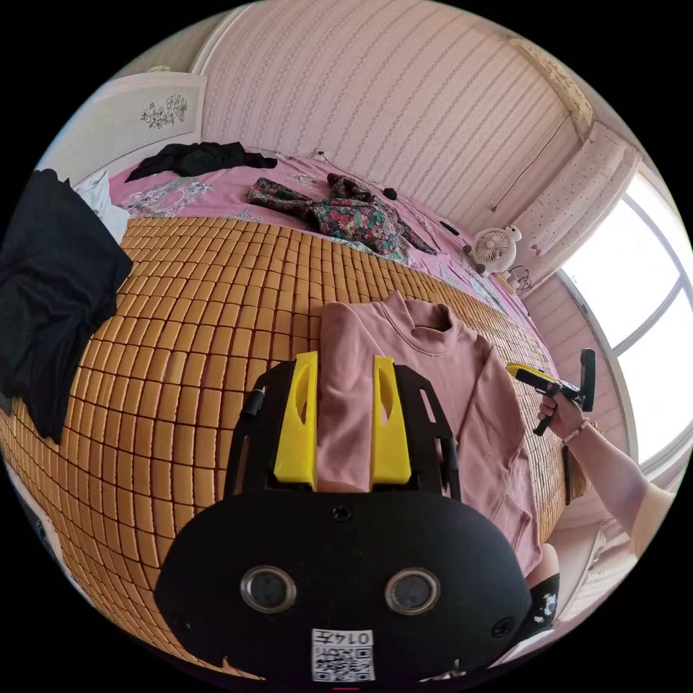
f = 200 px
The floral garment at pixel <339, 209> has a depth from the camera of 44 centimetres.
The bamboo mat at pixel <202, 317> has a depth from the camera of 24 centimetres.
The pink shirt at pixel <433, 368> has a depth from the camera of 37 centimetres.
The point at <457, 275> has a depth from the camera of 74 centimetres.
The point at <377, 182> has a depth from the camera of 121 centimetres.
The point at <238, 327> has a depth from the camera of 25 centimetres.
